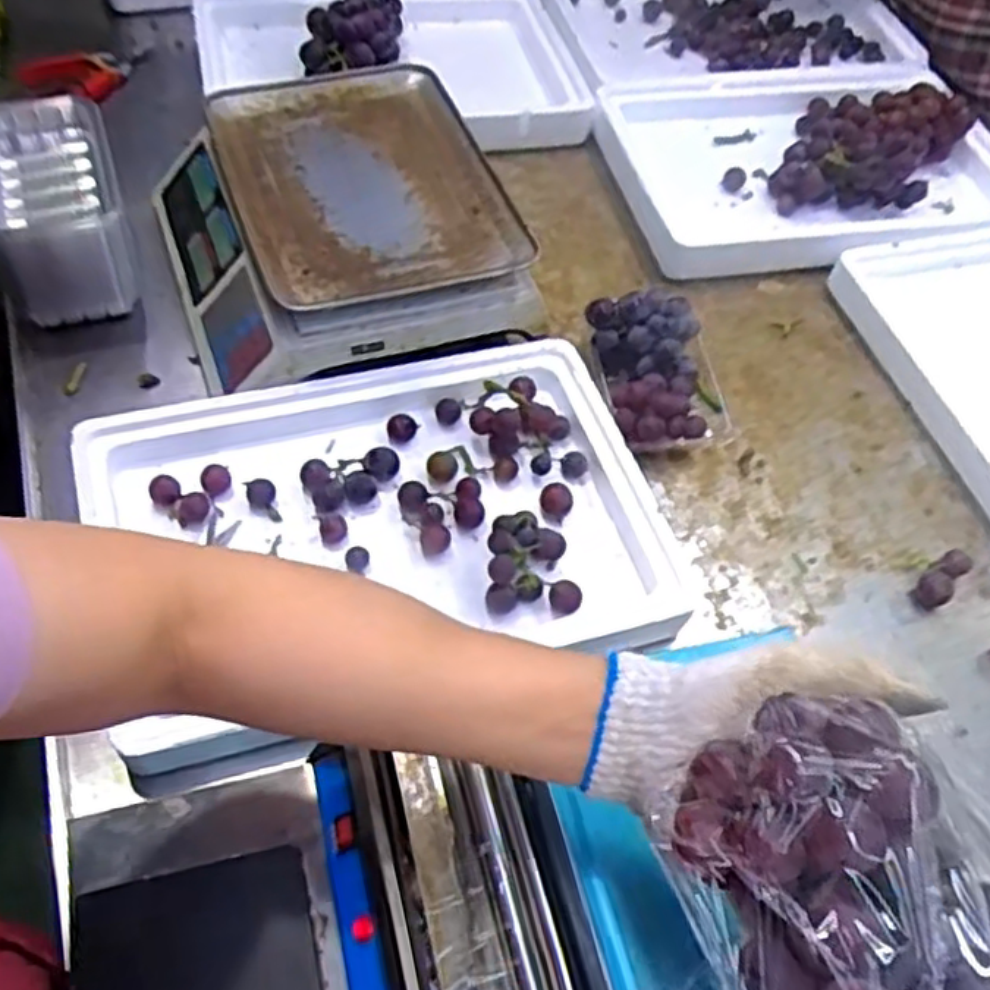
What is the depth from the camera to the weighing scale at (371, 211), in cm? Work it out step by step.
Edge pixels: (171, 268), (510, 198)
True span across the view ≈ 33.8 cm
Apparent span = √((510 − 171)² + (268 − 198)²) = 346 px
Focal length ≈ 910 px
Distance from the camera = focal length × true span ÷ apparent span = 910 × 33.8 ÷ 346 = 88.9 cm
